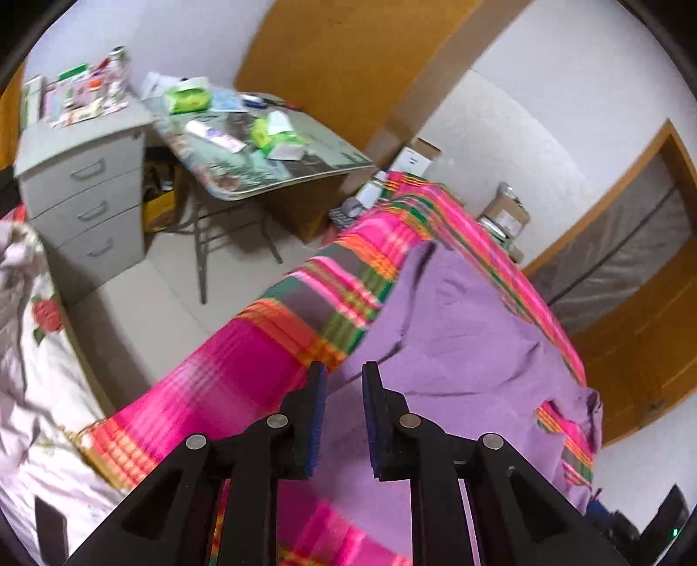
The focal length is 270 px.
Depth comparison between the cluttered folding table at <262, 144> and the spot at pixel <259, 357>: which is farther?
cluttered folding table at <262, 144>
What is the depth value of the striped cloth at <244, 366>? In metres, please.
0.164
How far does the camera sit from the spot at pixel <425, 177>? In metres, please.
1.295
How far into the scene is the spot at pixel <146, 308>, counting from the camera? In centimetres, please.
74.0
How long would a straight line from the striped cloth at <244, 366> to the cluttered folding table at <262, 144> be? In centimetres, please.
57.7
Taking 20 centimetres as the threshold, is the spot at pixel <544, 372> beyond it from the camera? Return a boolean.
true
